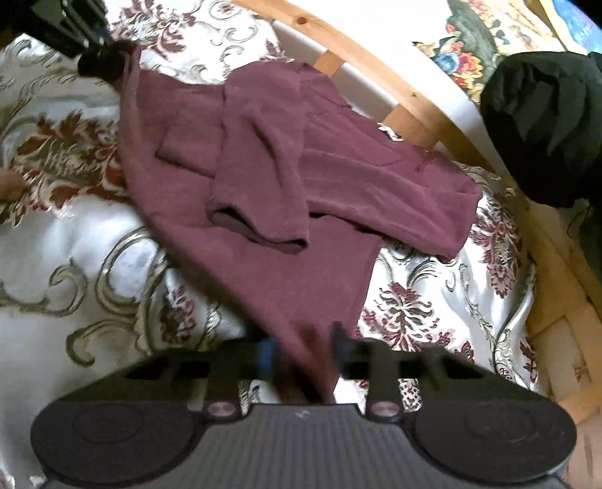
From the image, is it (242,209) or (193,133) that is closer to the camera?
(242,209)

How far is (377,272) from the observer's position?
0.273 m

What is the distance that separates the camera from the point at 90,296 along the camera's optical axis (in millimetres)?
119

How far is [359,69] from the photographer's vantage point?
0.456 meters

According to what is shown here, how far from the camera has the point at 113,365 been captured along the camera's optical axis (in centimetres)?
10.4

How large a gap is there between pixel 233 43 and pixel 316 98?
0.214m

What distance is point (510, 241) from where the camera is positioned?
0.372 metres

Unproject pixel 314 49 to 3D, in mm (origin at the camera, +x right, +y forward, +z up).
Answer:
(21, 456, 443)

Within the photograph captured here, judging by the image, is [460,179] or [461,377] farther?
[460,179]

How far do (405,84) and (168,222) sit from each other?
20.97 inches

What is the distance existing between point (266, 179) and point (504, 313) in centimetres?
36.0

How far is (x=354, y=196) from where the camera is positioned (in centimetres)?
29.6

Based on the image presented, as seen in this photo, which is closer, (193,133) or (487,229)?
(193,133)

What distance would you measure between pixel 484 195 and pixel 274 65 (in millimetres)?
418

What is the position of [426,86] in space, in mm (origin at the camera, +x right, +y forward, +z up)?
(277, 495, 396)

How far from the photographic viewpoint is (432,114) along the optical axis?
0.476 meters

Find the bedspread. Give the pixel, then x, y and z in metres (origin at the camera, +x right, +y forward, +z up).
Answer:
[75,240], at (-0.136, 0.125, 0.013)

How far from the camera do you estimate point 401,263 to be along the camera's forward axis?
31.9 cm
